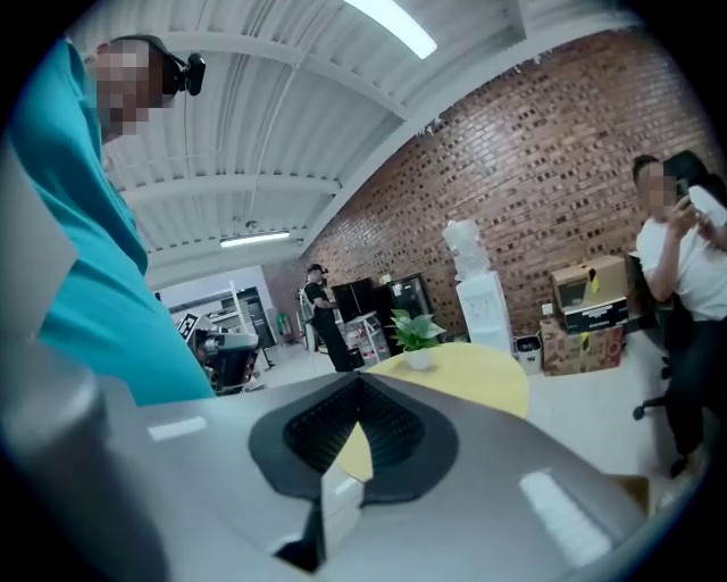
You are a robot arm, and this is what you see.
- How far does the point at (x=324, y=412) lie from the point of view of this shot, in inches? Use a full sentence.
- Seen from the camera, the point at (x=324, y=412) lies at a depth of 2.8 inches.
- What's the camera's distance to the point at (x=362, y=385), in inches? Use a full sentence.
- The distance between the lens and the point at (x=362, y=385) is 3.8 inches.
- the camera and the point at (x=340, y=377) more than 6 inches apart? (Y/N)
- N.
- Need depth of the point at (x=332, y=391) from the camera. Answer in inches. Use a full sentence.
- The distance between the lens and the point at (x=332, y=391) is 3.2 inches.
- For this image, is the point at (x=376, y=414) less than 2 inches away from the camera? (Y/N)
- N.
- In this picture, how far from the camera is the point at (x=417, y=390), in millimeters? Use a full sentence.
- The z-distance from the camera to the point at (x=417, y=390) is 81 millimeters.
